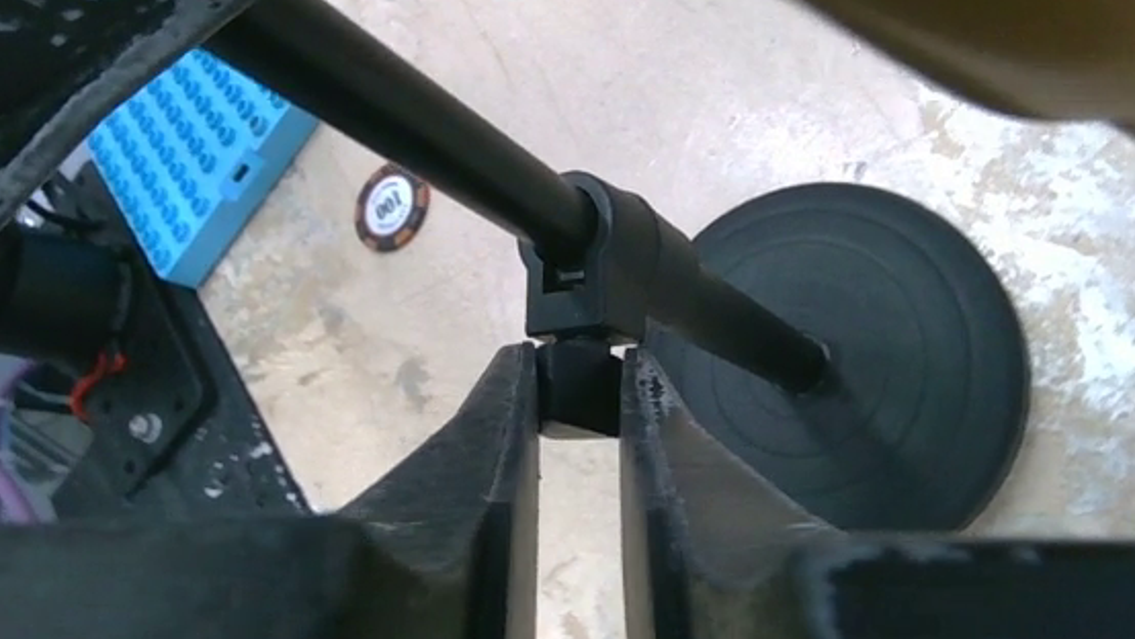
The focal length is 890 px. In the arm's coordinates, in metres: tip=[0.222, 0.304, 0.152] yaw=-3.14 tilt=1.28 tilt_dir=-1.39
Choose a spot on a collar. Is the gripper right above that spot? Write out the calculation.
Collar: at (591, 269)
Spot straight below the gripper: (828, 517)
Error right in the picture ≈ 0.010 m, after correcting for the viewing angle (in raw pixels, the point is left of the landing spot)
Error up in the picture ≈ 0.020 m
Picture right, in the arm's axes = (cos(yaw), sin(yaw)) = (cos(-3.14), sin(-3.14)) = (-1.000, -0.002)
Picture up, in the arm's axes = (-sin(yaw), cos(yaw)) = (0.002, -1.000)
Move = error right × picture right + error up × picture up = 0.010 × (-1.000, -0.002) + 0.020 × (0.002, -1.000) = (-0.010, -0.020) m
Target = tip + move = (0.222, 0.304) + (-0.010, -0.020) = (0.212, 0.284) m
Distance to move = √((-0.010)² + (-0.020)²) = 0.022 m
Lined up (within 0.02 m)? 0.022 ≥ 0.02, so no
